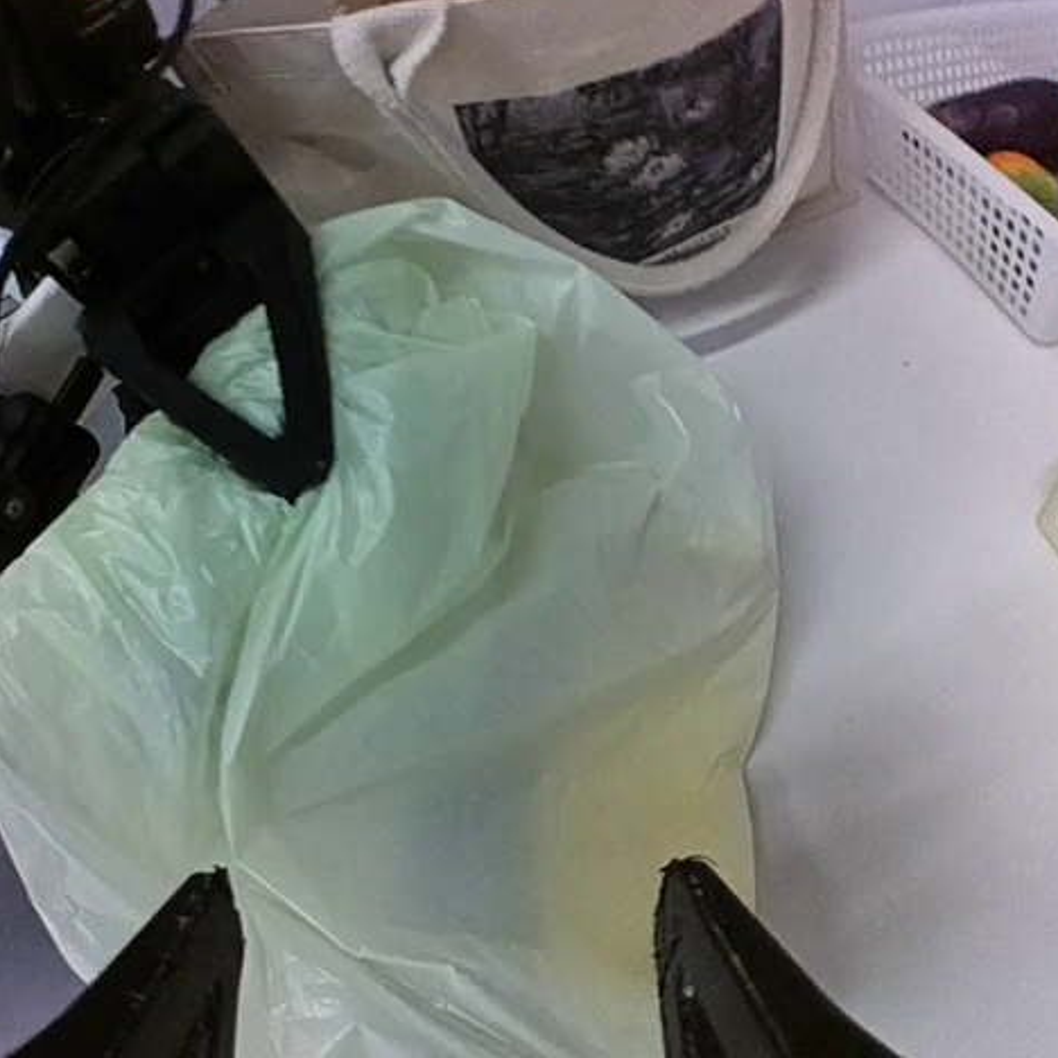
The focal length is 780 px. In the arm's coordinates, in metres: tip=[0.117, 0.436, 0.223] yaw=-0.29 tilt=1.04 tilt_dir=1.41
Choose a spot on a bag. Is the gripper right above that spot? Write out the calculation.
Bag: pixel (252, 708)
Where the gripper would land: (571, 938)
Error right in the image ≈ -0.054 m
Error up in the image ≈ 0.048 m
Image right, in the arm's axes = (cos(yaw), sin(yaw)) = (cos(-0.29), sin(-0.29)) = (0.958, -0.286)
Image up, in the arm's axes = (-sin(yaw), cos(yaw)) = (0.286, 0.958)
Move = error right × image right + error up × image up = -0.054 × (0.958, -0.286) + 0.048 × (0.286, 0.958) = (-0.038, 0.061) m
Target = tip + move = (0.117, 0.436) + (-0.038, 0.061) = (0.079, 0.497) m
Distance to move = √((-0.038)² + 0.061²) = 0.072 m
Lined up (within 0.02 m)? 0.072 ≥ 0.02, so no
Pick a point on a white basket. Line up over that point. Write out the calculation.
White basket: pixel (1050, 279)
Where the gripper would land: (571, 938)
Error right in the image ≈ 0.294 m
Error up in the image ≈ 0.263 m
Image right, in the arm's axes = (cos(yaw), sin(yaw)) = (cos(-0.29), sin(-0.29)) = (0.958, -0.286)
Image up, in the arm's axes = (-sin(yaw), cos(yaw)) = (0.286, 0.958)
Move = error right × image right + error up × image up = 0.294 × (0.958, -0.286) + 0.263 × (0.286, 0.958) = (0.357, 0.168) m
Target = tip + move = (0.117, 0.436) + (0.357, 0.168) = (0.474, 0.604) m
Distance to move = √(0.357² + 0.168²) = 0.395 m
Lined up before moving (within 0.02 m)? 0.395 ≥ 0.02, so no
